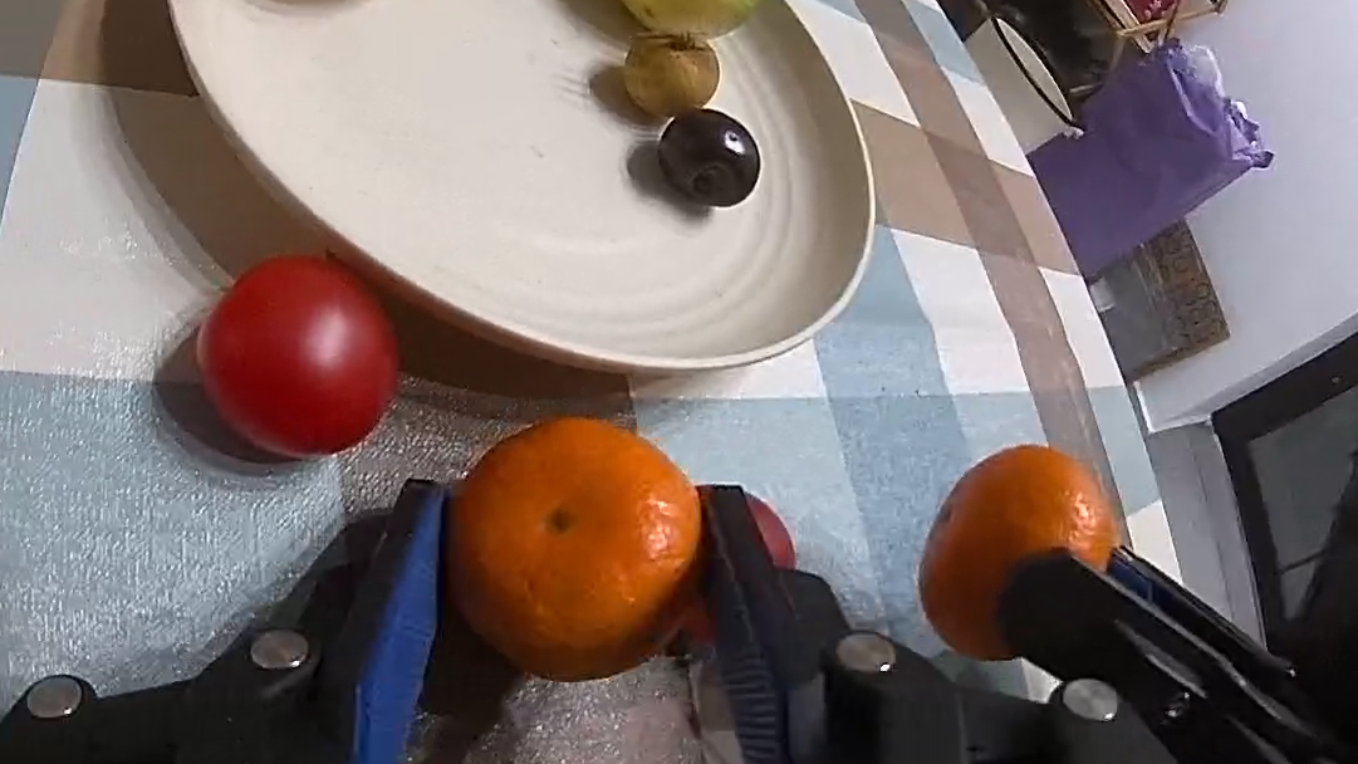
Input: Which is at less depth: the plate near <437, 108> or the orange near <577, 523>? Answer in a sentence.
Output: It's the orange.
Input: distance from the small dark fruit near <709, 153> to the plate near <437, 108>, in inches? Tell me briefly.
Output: 2.6 in or so.
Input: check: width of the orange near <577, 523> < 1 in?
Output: No
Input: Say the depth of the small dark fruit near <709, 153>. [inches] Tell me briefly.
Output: Somewhere near 7.4 in.
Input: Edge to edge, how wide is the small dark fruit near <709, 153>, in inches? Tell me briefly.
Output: About 1.0 in.
